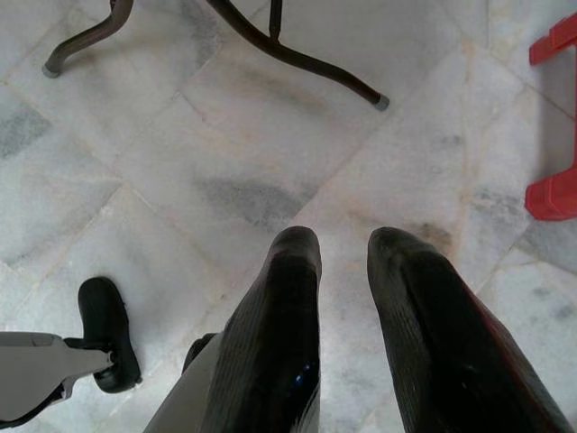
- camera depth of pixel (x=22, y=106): 0.68 metres
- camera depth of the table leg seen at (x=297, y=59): 0.56 metres
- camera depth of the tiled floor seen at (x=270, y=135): 0.67 metres
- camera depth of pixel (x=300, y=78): 0.68 metres
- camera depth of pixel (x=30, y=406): 0.39 metres
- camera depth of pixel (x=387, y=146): 0.67 metres
